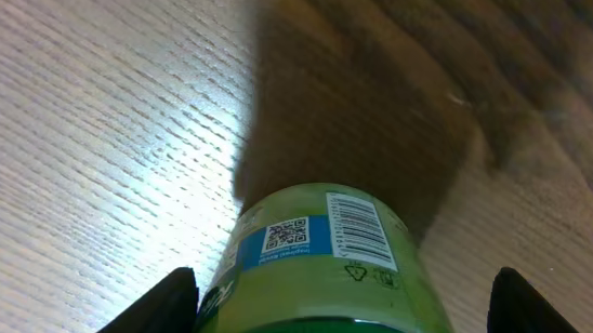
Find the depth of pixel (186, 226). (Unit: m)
0.129 m.
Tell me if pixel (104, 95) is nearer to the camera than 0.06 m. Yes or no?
No.
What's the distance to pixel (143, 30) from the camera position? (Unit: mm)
104 mm.
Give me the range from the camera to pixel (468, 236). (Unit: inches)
5.1 in.
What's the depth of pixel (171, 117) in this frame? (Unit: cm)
11.4 cm.
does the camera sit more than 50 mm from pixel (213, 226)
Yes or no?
Yes.
